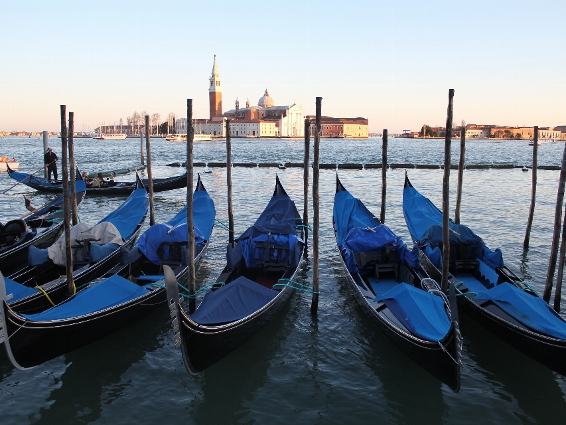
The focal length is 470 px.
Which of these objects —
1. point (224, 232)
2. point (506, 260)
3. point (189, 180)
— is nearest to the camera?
point (189, 180)

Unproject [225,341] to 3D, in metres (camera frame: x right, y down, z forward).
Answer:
(-0.48, 1.08, 3.96)

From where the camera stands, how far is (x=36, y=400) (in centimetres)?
364

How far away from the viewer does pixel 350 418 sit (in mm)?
3481

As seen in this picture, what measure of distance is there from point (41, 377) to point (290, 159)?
29565mm

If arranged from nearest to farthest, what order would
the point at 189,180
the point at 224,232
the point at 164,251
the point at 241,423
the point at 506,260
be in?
the point at 241,423
the point at 189,180
the point at 164,251
the point at 506,260
the point at 224,232

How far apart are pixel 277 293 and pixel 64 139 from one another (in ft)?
15.4

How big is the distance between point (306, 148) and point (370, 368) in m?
3.31

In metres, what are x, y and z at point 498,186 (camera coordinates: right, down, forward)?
(7.60, -0.90, 16.59)

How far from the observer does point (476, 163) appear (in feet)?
96.2

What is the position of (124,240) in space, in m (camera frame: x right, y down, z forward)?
(-2.42, 0.42, 7.23)

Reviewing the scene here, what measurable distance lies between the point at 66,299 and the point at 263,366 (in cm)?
222

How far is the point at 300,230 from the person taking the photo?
766 centimetres

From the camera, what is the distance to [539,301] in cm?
426

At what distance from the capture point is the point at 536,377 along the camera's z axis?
3.93 m

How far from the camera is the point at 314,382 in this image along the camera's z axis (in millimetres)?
3934

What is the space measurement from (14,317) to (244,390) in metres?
1.82

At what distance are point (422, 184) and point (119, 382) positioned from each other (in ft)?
50.7

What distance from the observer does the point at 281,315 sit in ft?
16.9

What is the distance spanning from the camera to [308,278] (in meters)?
6.51

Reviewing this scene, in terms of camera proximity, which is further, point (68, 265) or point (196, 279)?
point (196, 279)

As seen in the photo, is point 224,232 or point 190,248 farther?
point 224,232

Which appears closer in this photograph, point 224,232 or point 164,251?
point 164,251
